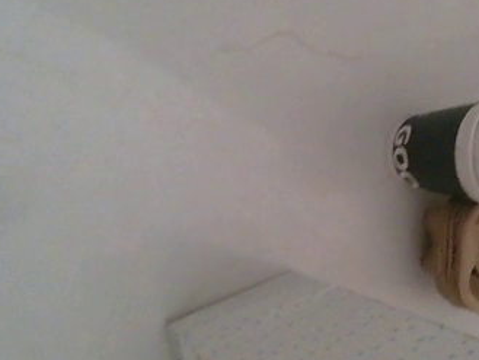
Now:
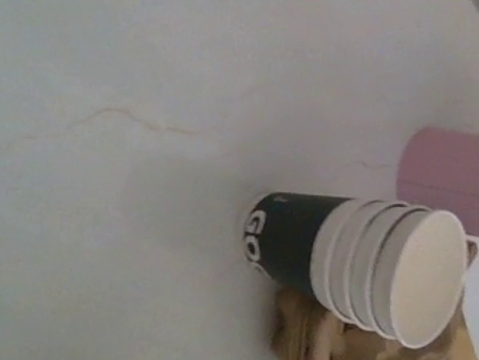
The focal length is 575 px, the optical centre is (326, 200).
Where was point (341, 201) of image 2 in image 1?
[477, 103]
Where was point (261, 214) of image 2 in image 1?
[407, 128]
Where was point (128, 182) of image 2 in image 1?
[298, 95]
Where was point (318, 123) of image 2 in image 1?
[452, 60]
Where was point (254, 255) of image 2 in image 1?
[402, 165]
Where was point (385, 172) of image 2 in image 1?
out of view
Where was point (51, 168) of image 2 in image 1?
[242, 76]
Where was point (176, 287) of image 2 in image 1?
[338, 192]
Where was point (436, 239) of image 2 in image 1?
out of view
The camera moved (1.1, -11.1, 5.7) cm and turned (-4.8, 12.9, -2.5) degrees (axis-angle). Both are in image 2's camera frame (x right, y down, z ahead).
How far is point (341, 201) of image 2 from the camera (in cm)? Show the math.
Same point in image 1: (477, 103)
Lens distortion: small
With the camera's turn undone = (477, 103) rotated by (4.8, -12.9, 2.5) degrees = (351, 60)
Disparity in y = 60 - 201 = -141 px
Pixels from centre = 60 - 200 = -140 px
Depth = (focal length × move down - pixels from centre × move ahead) / disparity = (575 × (-11.1) - (-140) × 5.7) / (-141) = (-6382.5 - (-798)) / (-141) = -5584.5 / (-141) = 39.6 cm
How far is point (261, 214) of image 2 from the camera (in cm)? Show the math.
Same point in image 1: (407, 128)
Lens distortion: small
With the camera's turn undone = (407, 128) rotated by (4.8, -12.9, 2.5) degrees = (281, 80)
Disparity in y = 80 - 214 = -134 px
Pixels from centre = 80 - 200 = -120 px
Depth = (focal length × move down - pixels from centre × move ahead) / disparity = (575 × (-11.1) - (-120) × 5.7) / (-134) = (-6382.5 - (-684)) / (-134) = -5698.5 / (-134) = 42.5 cm
